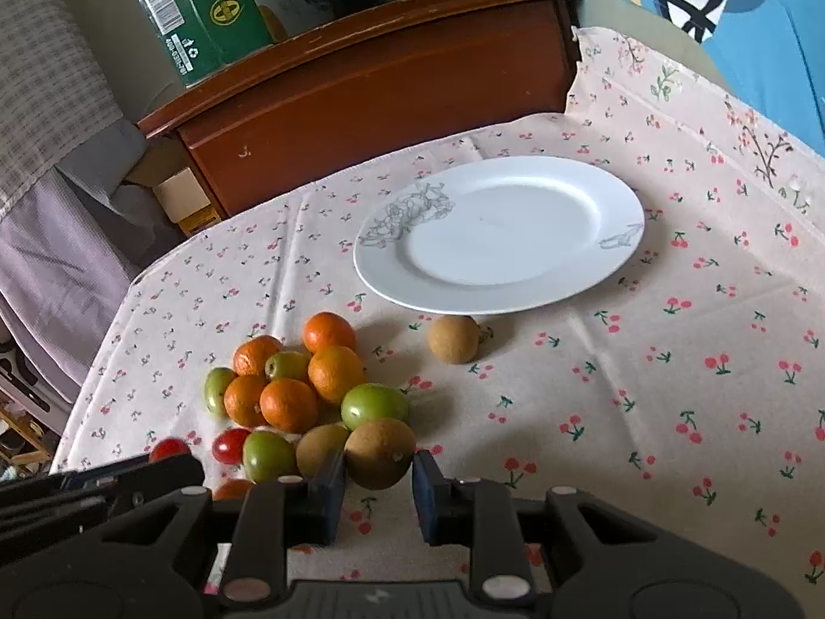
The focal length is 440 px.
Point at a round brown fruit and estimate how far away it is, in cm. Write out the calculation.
Position in the image: (380, 449)
Edges: (366, 488), (390, 418)
Size in pixels = √((390 - 366)² + (488 - 418)²) = 74 px
Physical size ≈ 2.5 cm
Depth = focal length × physical size / size in pixels = 440 × 2.5 / 74 = 14.9 cm
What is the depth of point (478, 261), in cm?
27.6
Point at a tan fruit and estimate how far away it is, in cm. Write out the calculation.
Position in the image: (452, 339)
Edges: (427, 340), (478, 340)
Size in pixels = 478 - 427 = 51 px
Physical size ≈ 2.7 cm
Depth = focal length × physical size / size in pixels = 440 × 2.7 / 51 = 23.3 cm
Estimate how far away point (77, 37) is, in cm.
48.3
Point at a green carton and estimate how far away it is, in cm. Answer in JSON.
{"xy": [199, 5], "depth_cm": 30.4}
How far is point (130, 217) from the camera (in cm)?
58.3
